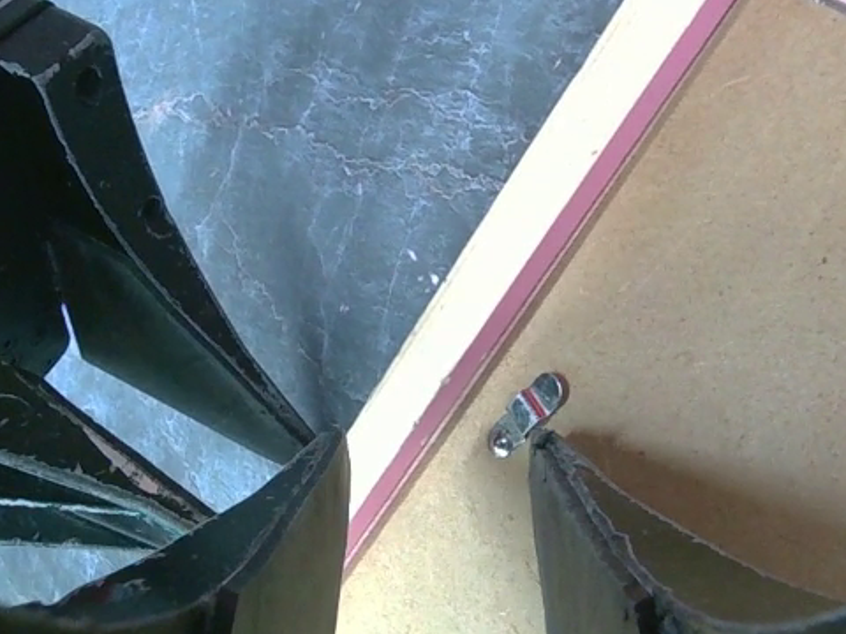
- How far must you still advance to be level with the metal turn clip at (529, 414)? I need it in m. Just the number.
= 0.009
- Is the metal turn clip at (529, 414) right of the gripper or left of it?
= right
